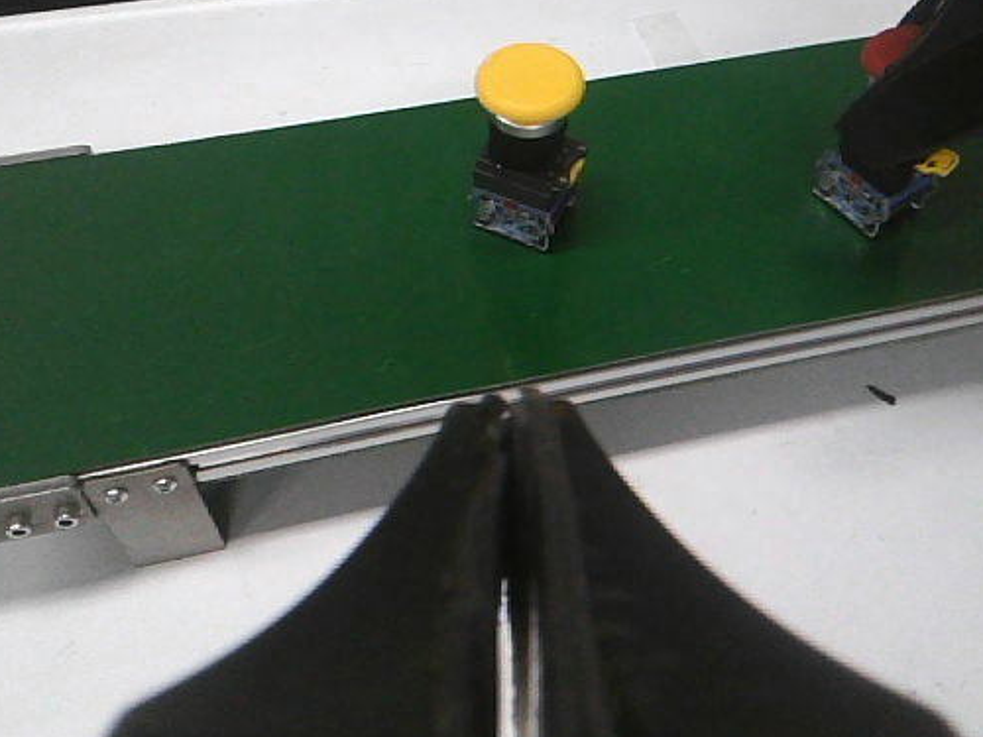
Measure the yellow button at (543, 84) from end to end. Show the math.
Actual size: about 3.6 cm
Endpoints: (476, 84), (584, 84)
Size in the image = 584 - 476 = 108 px
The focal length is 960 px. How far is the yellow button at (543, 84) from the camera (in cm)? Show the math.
Depth = focal length * actual size / size in the image = 960 * 3.6 / 108 = 32.0 cm
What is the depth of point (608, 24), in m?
0.579
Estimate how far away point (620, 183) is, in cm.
40.0
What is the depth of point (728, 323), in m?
0.356
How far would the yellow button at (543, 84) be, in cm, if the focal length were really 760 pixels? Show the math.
Depth = focal length * actual size / size in the image = 760 * 3.6 / 108 = 25.3 cm
